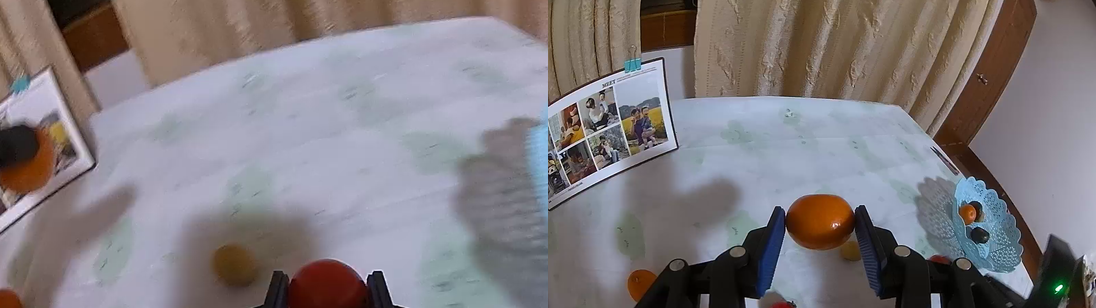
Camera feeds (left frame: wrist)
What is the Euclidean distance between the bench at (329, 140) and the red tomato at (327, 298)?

Around 0.203 meters.

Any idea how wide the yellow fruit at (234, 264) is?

Around 0.029 meters.

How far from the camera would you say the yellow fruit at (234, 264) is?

Around 0.196 meters.

